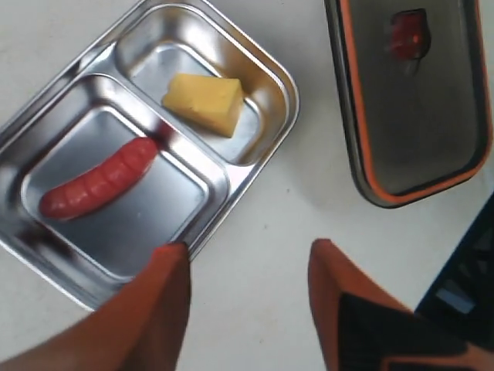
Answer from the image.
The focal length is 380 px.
Query: To shift a zoomed-in viewing window from the cheese over to the sausage, would the window move right or left?
Result: left
Query: Moving the lid the least distance sideways to touch a side border, which border, left or right, would it touch?
Result: right
Query: Would you agree or disagree with calling it a mistake to say the sausage is left of the gripper from the camera's view?
Result: disagree
Query: If the robot turned its wrist camera as little as possible so that the lid just slipped out of view, would it turn right or left?
Result: left
Query: Plotting raw top-origin pixel (x, y) centers on a standard y-up chart, which point sits nearer the chart's top, the sausage or the lid?
Result: the sausage
Query: Turn the image a quarter turn anticlockwise: which of the sausage or the lid is then nearer the right-hand edge?
Result: the sausage
